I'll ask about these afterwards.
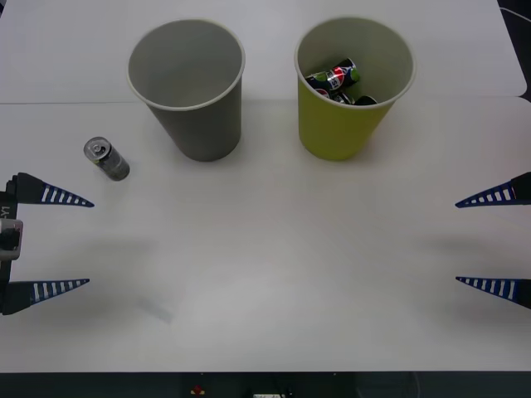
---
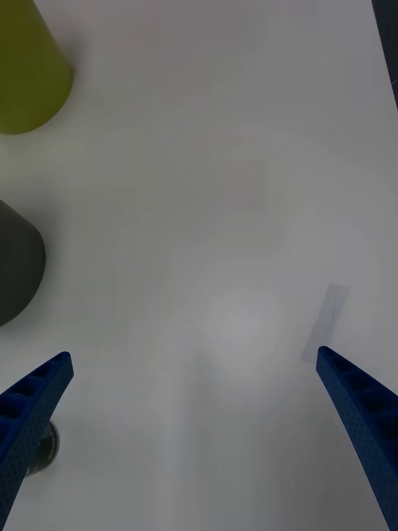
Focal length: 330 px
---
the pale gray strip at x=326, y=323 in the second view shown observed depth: 31.8 centimeters.
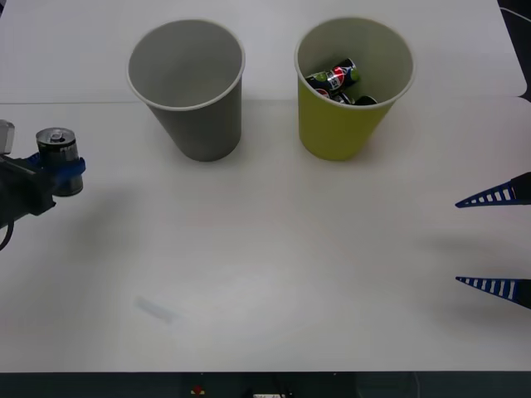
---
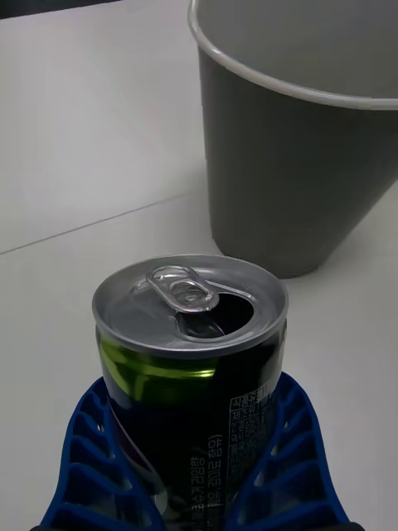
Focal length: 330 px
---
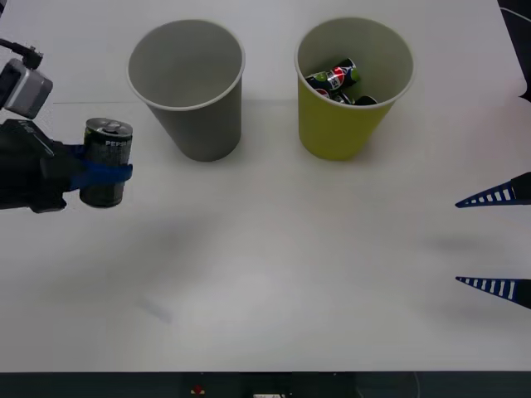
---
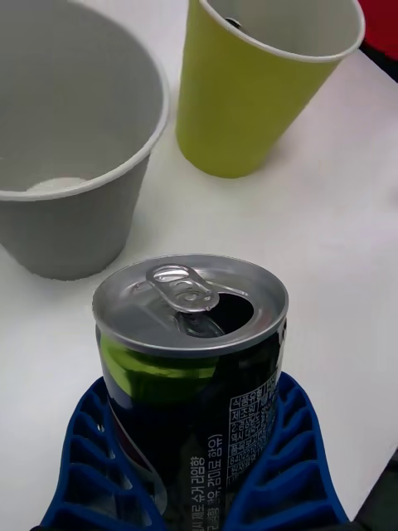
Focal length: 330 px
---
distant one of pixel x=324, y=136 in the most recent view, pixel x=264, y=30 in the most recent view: Pixel x=324, y=136 in the most recent view.
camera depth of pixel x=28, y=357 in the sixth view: 36.9 centimeters.
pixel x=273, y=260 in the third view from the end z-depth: 34.0 centimeters.
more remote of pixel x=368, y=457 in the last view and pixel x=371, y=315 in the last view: Pixel x=371, y=315 in the last view.
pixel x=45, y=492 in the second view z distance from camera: 32.6 centimeters.
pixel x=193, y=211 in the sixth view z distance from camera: 49.1 centimeters.
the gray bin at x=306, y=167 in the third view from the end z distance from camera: 21.9 centimeters.
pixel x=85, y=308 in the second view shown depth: 37.6 centimeters.
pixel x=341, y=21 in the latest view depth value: 39.8 centimeters.
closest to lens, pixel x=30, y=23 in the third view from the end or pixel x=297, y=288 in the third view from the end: Pixel x=297, y=288 in the third view from the end.
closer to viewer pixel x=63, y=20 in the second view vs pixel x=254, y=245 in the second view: Pixel x=254, y=245 in the second view.
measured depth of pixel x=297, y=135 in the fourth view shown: 20.0 centimeters.
